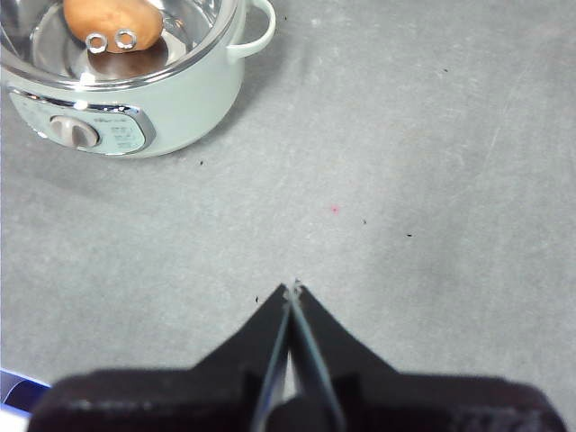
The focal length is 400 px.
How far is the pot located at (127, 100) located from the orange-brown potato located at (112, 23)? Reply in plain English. Straight-line distance, the pot located at (127, 100) to the orange-brown potato located at (112, 23): 9.8 cm.
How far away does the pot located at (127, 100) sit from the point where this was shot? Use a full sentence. From where the picture was taken, the pot located at (127, 100) is about 34.4 cm away.
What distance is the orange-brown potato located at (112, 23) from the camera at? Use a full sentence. In camera coordinates, the orange-brown potato located at (112, 23) has a depth of 38.5 cm.
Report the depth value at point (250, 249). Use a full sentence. In this image, the depth of point (250, 249) is roughly 43.7 cm.
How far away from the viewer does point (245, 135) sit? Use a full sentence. Point (245, 135) lies at roughly 48.2 cm from the camera.
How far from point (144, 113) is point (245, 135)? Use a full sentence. As the crow flies, point (245, 135) to point (144, 113) is 14.1 cm.
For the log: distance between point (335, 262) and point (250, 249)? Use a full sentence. The distance of point (335, 262) from point (250, 249) is about 9.3 cm.
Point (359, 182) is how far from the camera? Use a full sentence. The camera is separated from point (359, 182) by 48.1 cm.
